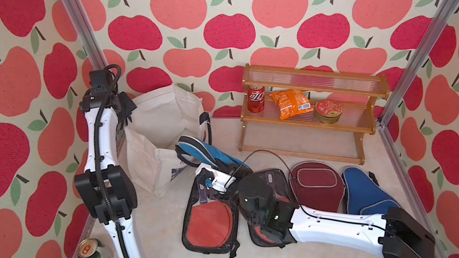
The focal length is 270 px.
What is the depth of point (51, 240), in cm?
79.1
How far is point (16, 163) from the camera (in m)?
0.664
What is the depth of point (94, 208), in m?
0.586
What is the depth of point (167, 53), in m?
1.028
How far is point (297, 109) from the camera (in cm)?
101.7
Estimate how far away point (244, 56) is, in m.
1.044
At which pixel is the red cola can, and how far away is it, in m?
(255, 93), 0.964 m
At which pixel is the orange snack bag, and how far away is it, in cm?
(290, 103), 100.5 cm
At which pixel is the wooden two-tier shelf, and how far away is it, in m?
(298, 98), 1.014 m
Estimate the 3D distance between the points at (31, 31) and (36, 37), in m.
0.021
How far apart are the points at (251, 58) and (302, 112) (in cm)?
28.7
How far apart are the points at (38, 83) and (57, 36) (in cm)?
17.8
